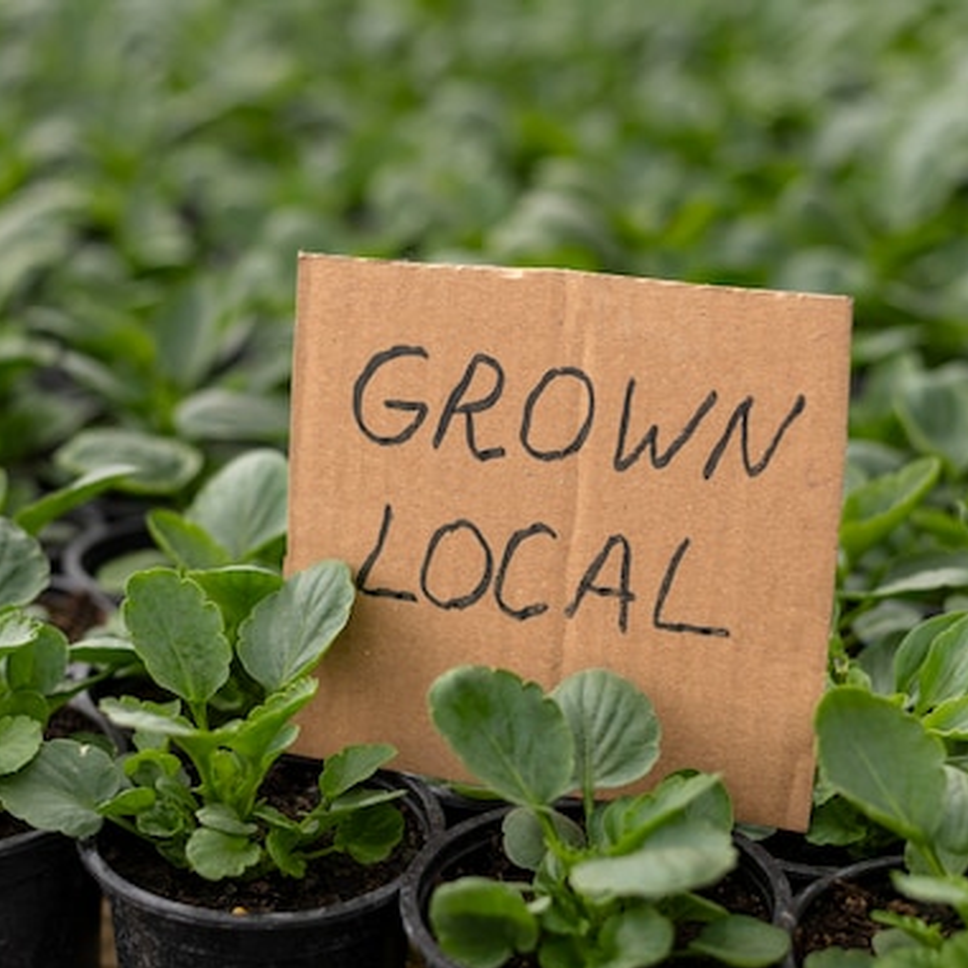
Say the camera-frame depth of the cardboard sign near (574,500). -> 74.2 centimetres
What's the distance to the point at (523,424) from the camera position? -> 74.2 centimetres
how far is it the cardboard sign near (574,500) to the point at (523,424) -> 2.6 centimetres
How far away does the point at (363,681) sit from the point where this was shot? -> 77.0 centimetres
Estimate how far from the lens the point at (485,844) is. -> 74.3 centimetres
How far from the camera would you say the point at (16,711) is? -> 76.8 centimetres
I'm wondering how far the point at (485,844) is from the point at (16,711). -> 14.2 centimetres
